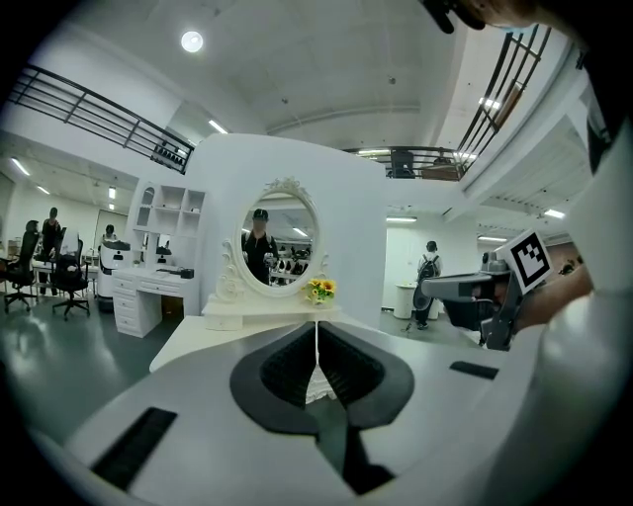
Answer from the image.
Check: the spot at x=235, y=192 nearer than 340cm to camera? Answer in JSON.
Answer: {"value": true}
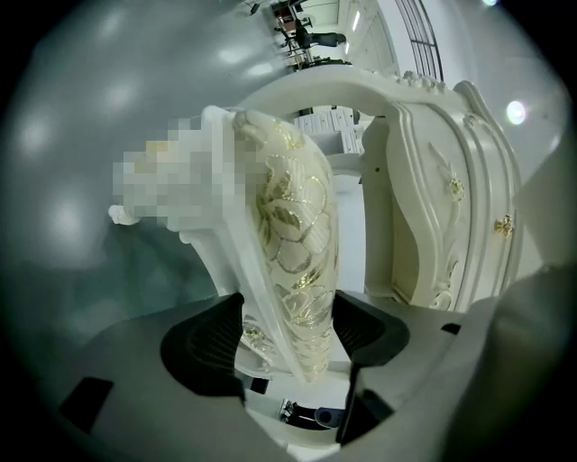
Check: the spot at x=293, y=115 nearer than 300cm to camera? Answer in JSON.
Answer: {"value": true}
